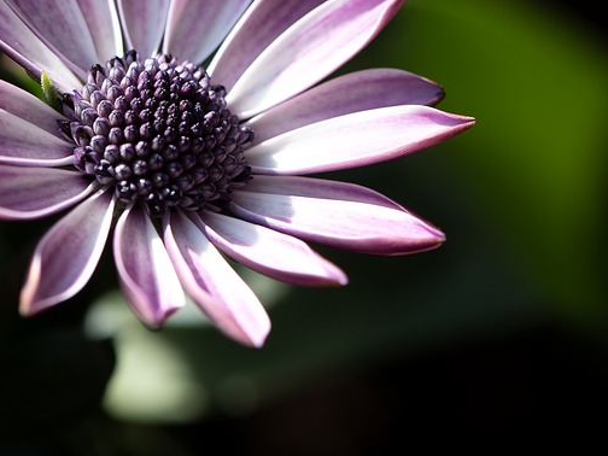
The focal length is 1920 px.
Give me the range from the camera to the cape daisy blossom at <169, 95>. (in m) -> Its depth is about 0.172 m.
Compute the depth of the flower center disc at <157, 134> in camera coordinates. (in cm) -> I'd say 16.3 cm.
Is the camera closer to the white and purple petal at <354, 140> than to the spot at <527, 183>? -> yep
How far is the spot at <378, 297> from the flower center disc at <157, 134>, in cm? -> Close to 8.8 cm.
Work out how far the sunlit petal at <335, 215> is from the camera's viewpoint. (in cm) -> 15.9 cm from the camera.
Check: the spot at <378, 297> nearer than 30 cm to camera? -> yep
